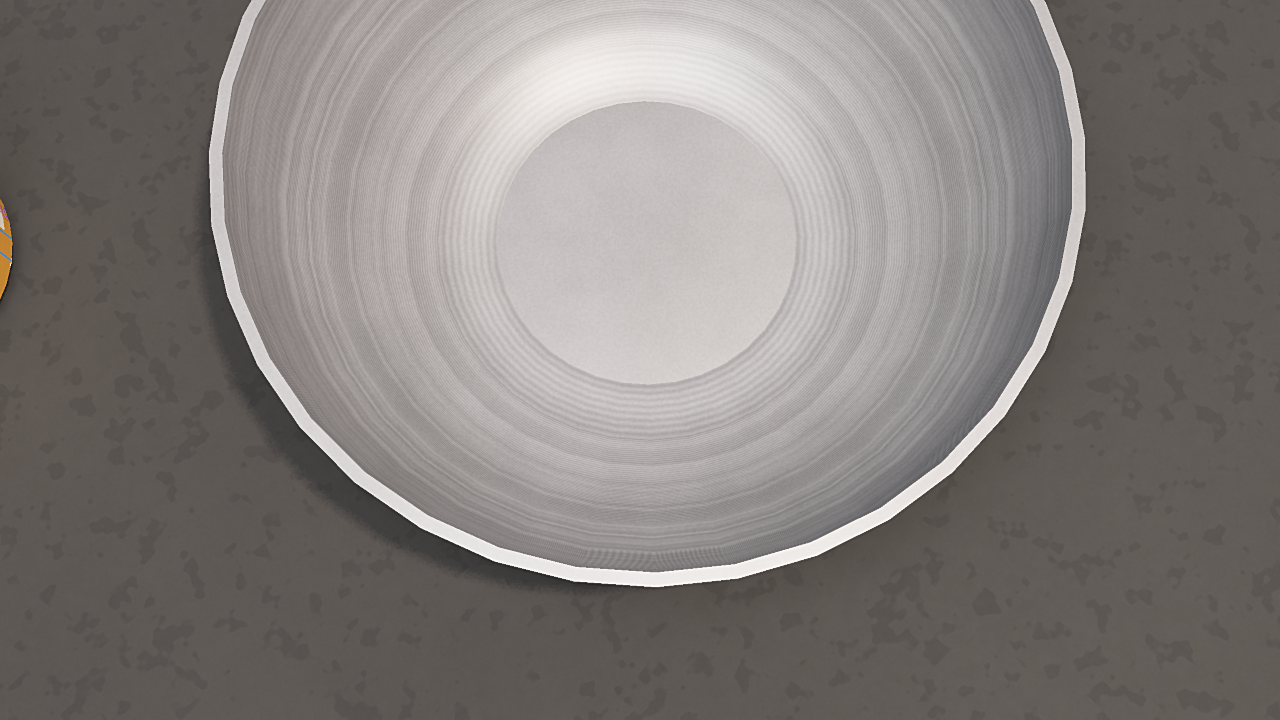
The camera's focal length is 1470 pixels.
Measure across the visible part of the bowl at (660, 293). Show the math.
Real span: about 18.5 cm
Edge pixels: (227, 293), (1067, 293)
Apparent span = 1067 - 227 = 840 px
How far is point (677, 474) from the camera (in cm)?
36.6
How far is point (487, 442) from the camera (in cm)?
36.5
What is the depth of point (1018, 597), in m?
0.37
